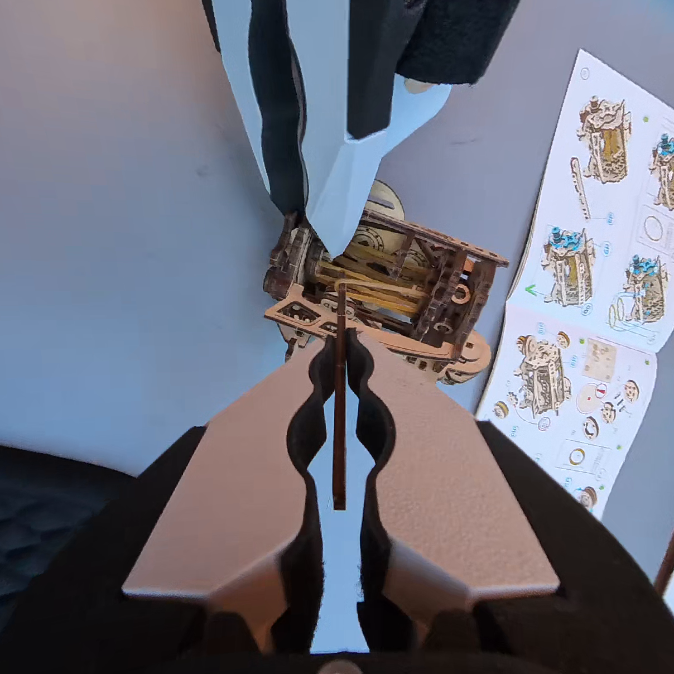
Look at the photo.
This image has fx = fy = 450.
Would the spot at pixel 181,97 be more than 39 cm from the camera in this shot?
No
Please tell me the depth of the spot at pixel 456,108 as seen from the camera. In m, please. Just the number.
0.260
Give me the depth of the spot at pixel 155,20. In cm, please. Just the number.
21.2
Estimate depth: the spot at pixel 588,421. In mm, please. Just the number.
306
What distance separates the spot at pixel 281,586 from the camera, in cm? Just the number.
6.7
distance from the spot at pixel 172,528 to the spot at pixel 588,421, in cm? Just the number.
31.2
